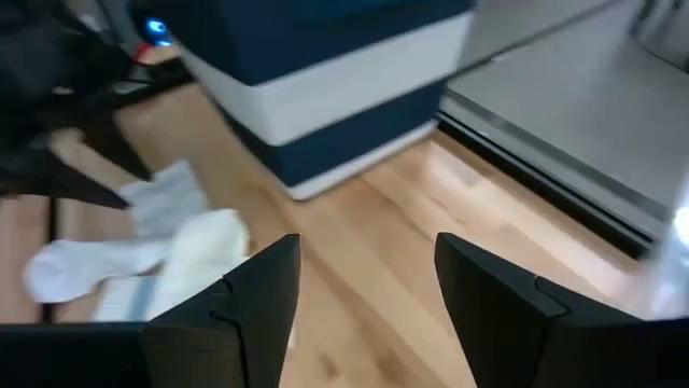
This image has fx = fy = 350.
How far should you strafe to line up with the white cloths at column 163, row 243? Measure in cm. Use a full sentence. Compared with the fingertips, the white cloths at column 163, row 243 sit off to the side by 19.0 cm left.
Robot, how far forward along the tool axis is the white cloths at column 163, row 243 from your fingertips? Measure in cm. Use a full sentence. The remaining forward travel before the fingers are even with the white cloths at column 163, row 243 is 21.4 cm.
